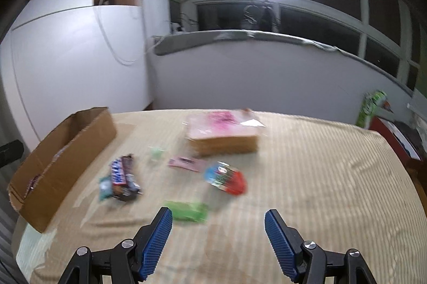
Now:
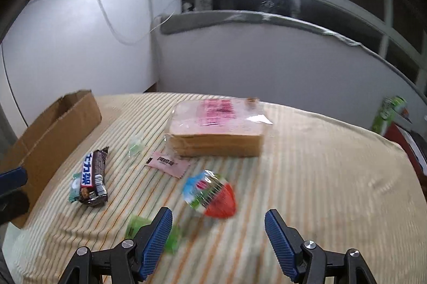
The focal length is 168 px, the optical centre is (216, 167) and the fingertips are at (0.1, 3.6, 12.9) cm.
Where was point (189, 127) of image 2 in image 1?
[202, 132]
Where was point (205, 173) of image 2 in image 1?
[220, 164]
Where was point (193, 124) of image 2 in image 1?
[205, 130]
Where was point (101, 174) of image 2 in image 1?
[131, 173]
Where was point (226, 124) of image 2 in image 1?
[230, 129]
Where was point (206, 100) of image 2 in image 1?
[210, 112]
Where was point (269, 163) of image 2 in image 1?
[265, 156]
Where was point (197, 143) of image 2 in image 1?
[210, 145]
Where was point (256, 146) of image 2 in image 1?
[253, 143]
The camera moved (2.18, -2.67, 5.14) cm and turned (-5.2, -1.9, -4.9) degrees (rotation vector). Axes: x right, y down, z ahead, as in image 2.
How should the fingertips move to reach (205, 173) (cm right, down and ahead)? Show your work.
Match in image 1: (220, 164)
Lens distortion: small
Corrected for the turn = (220, 164) rotated by (5.2, 1.9, 4.9) degrees = (227, 149)
Disparity in y = 149 − 173 = -24 px
Pixels from centre = 149 − 167 = -18 px
Depth = (focal length × move down − pixels from centre × move ahead) / disparity = (168 × (-2.67) − (-18) × 5.14) / (-24) = (-448.56 − (-92.52)) / (-24) = -356.04 / (-24) = 14.8 cm
Right of the camera = (x − centre x) × depth / focal length = (205 − 216) × 14.8 / 168 = -1.0 cm
Down from the camera = (y − centre y) × depth / focal length = (173 − 167) × 14.8 / 168 = 0.5 cm
Offset = (right, down, depth) − fingertips = (-1.0, 0.5, 14.8) − (0.1, 3.6, 12.9) = (-1.1, -3.1, 1.9) cm
Between the fingers? no
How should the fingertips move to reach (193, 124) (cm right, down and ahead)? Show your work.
Match in image 1: (205, 130)
Lens distortion: small
Corrected for the turn = (205, 130) rotated by (5.2, 1.9, 4.9) degrees = (214, 113)
Disparity in x = 214 − 193 = 21 px
Pixels from centre = 214 − 216 = -2 px
Depth = (focal length × move right − pixels from centre × move ahead) / disparity = (168 × 2.18 − (-2) × 5.14) / 21 = (366.24 − (-10.28)) / 21 = 376.52 / 21 = 17.9 cm
Right of the camera ≈ -2.6 cm
Down from the camera ≈ -4.7 cm
Offset = (right, down, depth) − fingertips = (-2.6, -4.7, 17.9) − (0.1, 3.6, 12.9) = (-2.7, -8.3, 5.0) cm
Between the fingers? no
